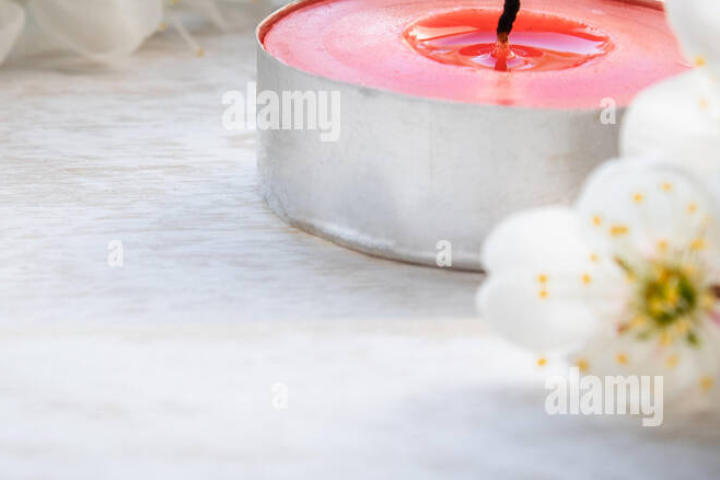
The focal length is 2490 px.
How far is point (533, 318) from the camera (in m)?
0.189
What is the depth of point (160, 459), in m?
0.186
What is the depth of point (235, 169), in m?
0.241
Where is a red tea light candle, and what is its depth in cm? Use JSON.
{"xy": [450, 88], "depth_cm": 21.1}
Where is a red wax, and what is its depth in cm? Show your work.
Location: (464, 42)
Endpoints: (262, 33), (680, 50)
Span in the image = sqrt((680 - 262)**2 + (50 - 33)**2) = 418 px
Real span ~ 3.7 cm
Depth = focal length * real span / span in the image = 2490 * 3.7 / 418 = 22.0 cm
